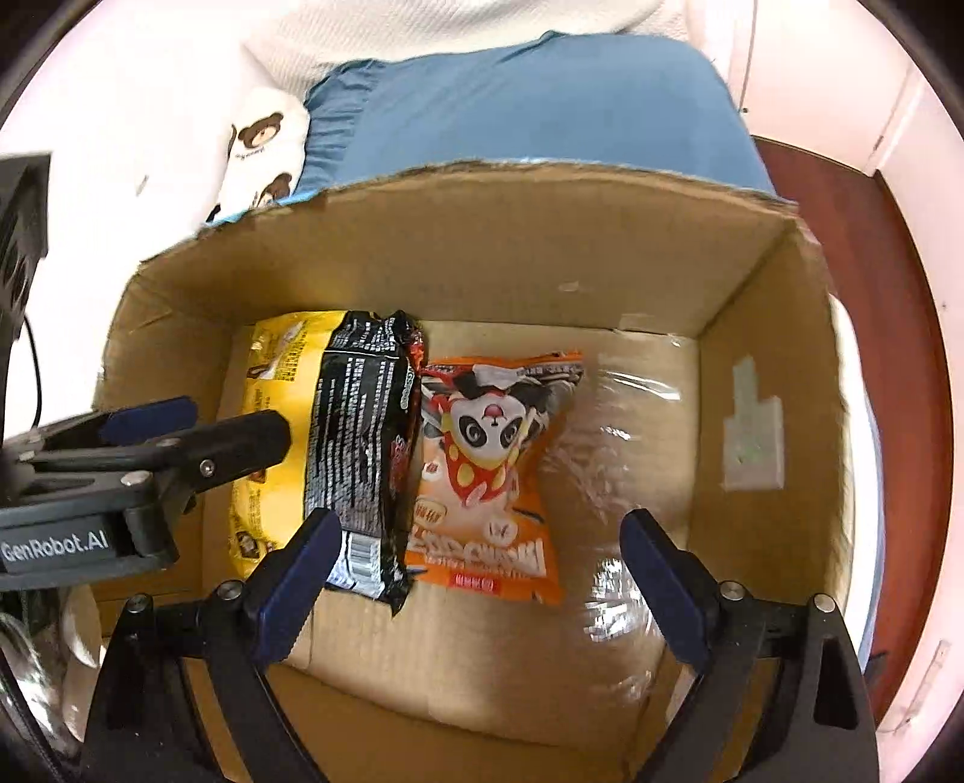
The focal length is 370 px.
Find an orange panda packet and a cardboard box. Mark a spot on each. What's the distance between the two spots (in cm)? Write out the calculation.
Orange panda packet: pixel (480, 526), depth ≈ 13.5 cm
Cardboard box: pixel (670, 254), depth ≈ 9.7 cm
Offset in the image plane ≈ 10.9 cm
Depth offset = 13.5 − 9.7 = 3.8 cm
Distance = √(offset in the image plane² + depth offset²) = √(10.9² + 3.8²) = 11.5 cm
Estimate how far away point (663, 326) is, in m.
0.15
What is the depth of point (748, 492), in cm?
9.9
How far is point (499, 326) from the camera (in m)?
0.17
